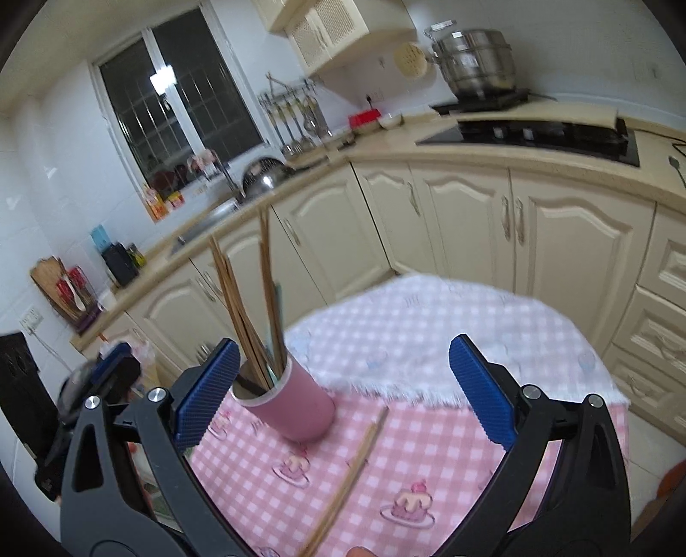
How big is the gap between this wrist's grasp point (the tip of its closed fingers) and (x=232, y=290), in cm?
19.5

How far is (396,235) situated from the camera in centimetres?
127.4

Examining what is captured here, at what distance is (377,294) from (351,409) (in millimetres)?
203

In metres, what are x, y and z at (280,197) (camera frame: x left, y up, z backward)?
(0.287, 0.291, -1.116)

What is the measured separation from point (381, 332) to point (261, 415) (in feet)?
0.682

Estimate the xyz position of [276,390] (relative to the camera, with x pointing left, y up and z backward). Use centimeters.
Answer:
(6.5, -12.0, -22.4)

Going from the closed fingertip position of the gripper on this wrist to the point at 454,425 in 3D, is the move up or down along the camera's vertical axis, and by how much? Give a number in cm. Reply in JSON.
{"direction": "down", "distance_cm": 13.4}

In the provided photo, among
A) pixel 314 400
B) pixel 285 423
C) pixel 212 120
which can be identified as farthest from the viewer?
pixel 212 120

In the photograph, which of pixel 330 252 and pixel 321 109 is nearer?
pixel 330 252

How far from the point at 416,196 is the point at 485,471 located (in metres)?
0.927

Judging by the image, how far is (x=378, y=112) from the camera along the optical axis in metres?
1.534

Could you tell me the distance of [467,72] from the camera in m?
0.621

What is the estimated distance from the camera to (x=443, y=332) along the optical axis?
0.328 metres

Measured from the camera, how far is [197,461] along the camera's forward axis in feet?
0.886

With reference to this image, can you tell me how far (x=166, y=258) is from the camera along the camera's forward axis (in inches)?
42.11

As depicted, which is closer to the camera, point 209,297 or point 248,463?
point 248,463

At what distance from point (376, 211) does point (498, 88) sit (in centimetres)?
82.5

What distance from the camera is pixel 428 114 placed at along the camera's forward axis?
1.288 m

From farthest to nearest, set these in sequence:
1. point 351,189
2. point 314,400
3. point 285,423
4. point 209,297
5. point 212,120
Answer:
point 212,120
point 351,189
point 209,297
point 314,400
point 285,423

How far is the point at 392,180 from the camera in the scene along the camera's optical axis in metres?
1.032

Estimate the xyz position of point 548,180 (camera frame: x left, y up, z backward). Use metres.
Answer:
(-0.475, 0.195, -0.462)

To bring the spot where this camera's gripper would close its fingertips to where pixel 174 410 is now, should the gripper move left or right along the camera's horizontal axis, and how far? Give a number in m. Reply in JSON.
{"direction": "left", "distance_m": 0.054}

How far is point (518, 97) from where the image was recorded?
61.6cm

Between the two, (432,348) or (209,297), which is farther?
(209,297)

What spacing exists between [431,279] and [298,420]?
0.982 ft

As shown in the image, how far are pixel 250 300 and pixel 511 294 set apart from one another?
1118 millimetres

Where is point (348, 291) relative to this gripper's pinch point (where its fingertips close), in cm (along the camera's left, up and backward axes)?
(-1.7, -11.7, -133.7)
